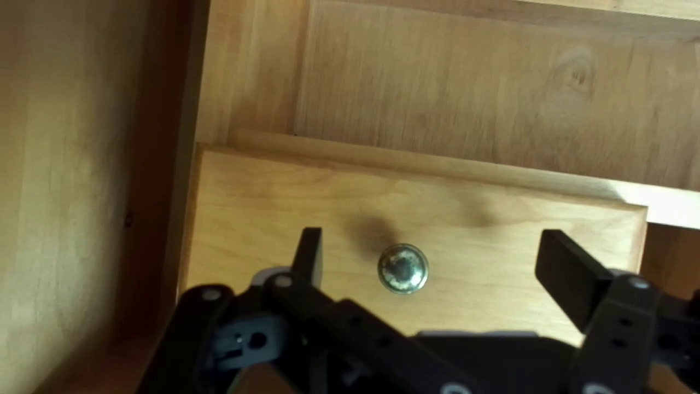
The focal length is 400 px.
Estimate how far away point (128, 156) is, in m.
0.285
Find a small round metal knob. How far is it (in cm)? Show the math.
Position in the image: (402, 267)
Opposite edges: (403, 243), (403, 294)
Span in pixels = 294 - 243 = 51 px
Physical span ≈ 2.1 cm
Distance from the camera = focal length * physical span / span in pixels = 400 * 2.1 / 51 = 16.5 cm
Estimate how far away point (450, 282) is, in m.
0.178
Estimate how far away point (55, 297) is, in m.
0.238
